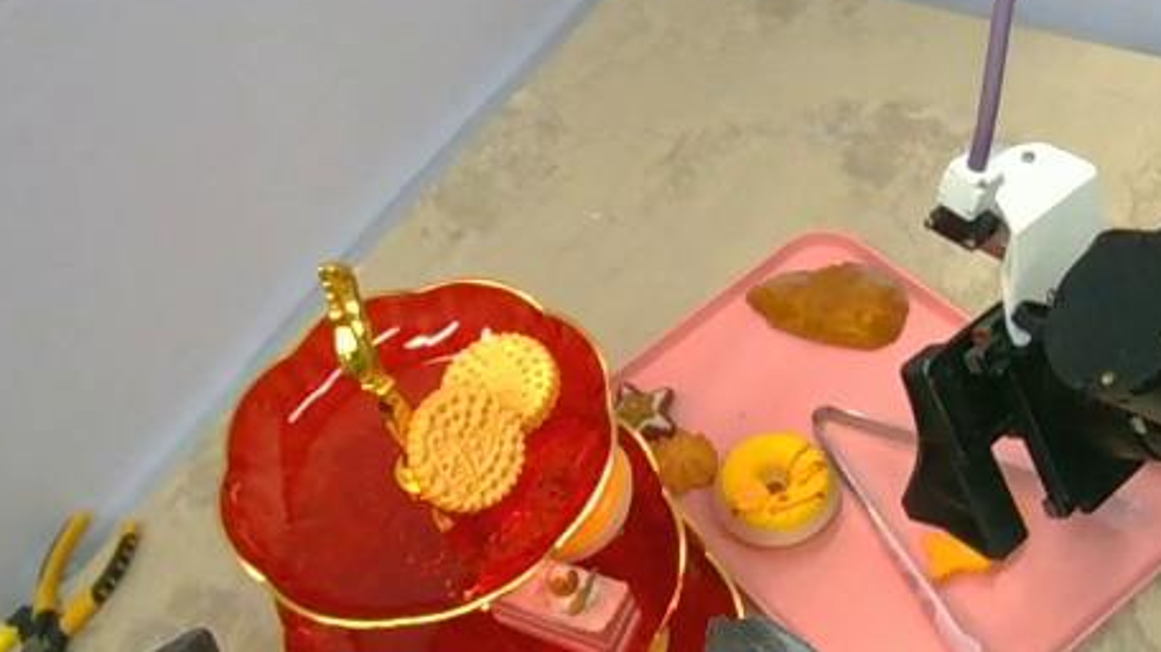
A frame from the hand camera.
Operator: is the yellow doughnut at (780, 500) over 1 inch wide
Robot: Yes.
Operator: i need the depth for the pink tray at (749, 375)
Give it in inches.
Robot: About 27.2 inches.
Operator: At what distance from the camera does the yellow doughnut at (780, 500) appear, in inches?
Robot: About 24.2 inches.
